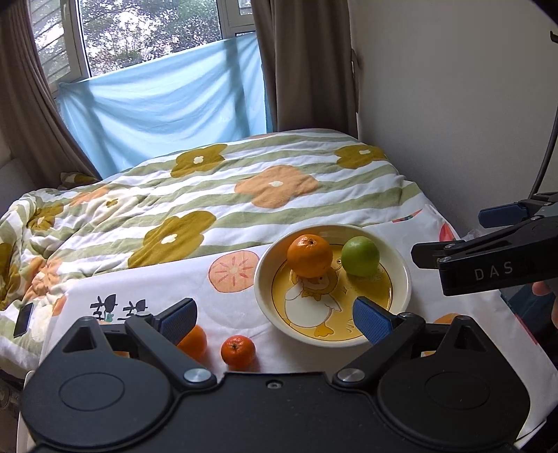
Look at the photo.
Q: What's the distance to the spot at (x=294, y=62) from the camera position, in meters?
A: 1.143 m.
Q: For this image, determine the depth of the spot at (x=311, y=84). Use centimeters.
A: 126.6 cm.
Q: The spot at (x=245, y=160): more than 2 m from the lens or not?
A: Nope.
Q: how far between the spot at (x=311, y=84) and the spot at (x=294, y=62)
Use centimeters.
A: 17.5 cm.
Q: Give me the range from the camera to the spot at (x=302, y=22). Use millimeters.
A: 974 mm.
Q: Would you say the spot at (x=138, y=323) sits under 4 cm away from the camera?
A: Nope.
